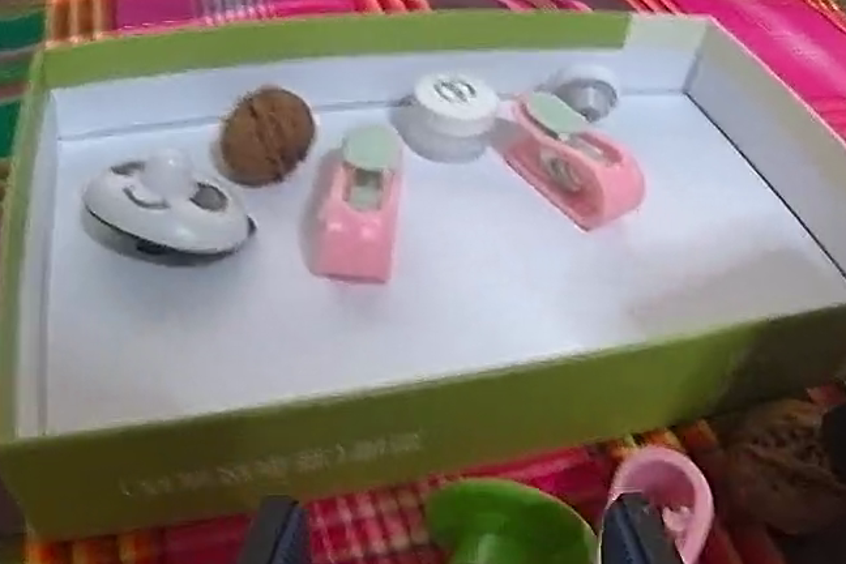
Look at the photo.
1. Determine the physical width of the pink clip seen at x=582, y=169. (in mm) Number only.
25
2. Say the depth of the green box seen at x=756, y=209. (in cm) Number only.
26
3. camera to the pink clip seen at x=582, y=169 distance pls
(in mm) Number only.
226
